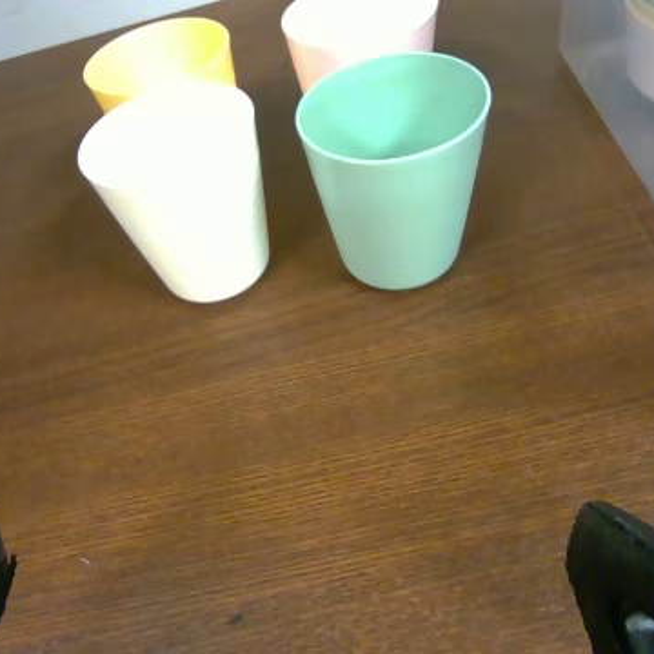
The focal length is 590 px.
- Is this statement true or false: the green cup at (391, 117) is not to the left of the white cup at (169, 153)?
(A) true
(B) false
- (A)
- From the wrist camera's view, which side of the yellow cup at (177, 48) faces away from the gripper: right or left?
(A) left
(B) right
- (A)
- Suppose something hits the yellow cup at (177, 48) on the side opposite the green cup at (391, 117). Does the yellow cup at (177, 48) move right or left in the image?
(A) right
(B) left
- (A)
- Suppose the picture were reflected as in a mirror. Where would the gripper sit relative to the white cup at (169, 153), right or left?
(A) right
(B) left
- (B)
